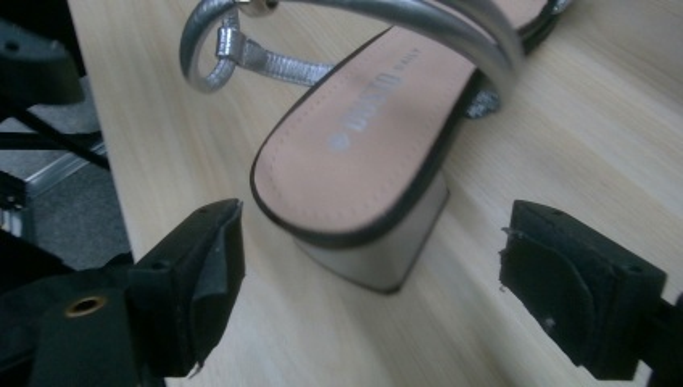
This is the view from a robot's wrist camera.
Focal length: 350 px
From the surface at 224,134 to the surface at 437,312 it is 5.3 inches.
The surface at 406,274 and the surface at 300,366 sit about 2.0 inches from each other.
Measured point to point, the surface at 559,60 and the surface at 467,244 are 3.6 inches apart.
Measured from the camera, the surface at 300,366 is 5.0 inches away.
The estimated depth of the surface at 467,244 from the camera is 5.1 inches.
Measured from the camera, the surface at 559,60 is 5.9 inches away.
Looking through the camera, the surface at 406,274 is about 5.1 inches away.
